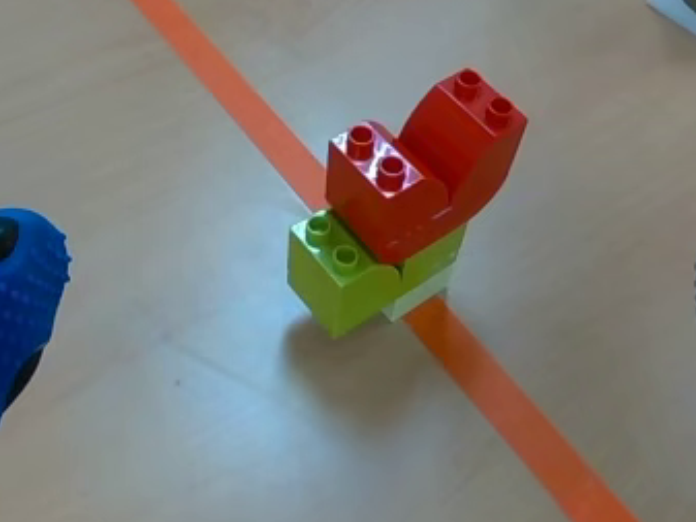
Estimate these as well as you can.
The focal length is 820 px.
> Is the surface at (657, 50) at less than 70 cm from the camera? Write 1 for yes and 0 for no.
1
> How far back from the surface at (149, 370) is the surface at (548, 69) along the optical axis?
11.1 cm
> distance camera the surface at (337, 124)
40.0 cm
> Please determine how far apart the surface at (548, 69) and the surface at (329, 81) are.
11.9 cm
> Is the surface at (356, 225) set back farther from the camera than the surface at (329, 81)? Write 1 for yes and 0 for no.
0
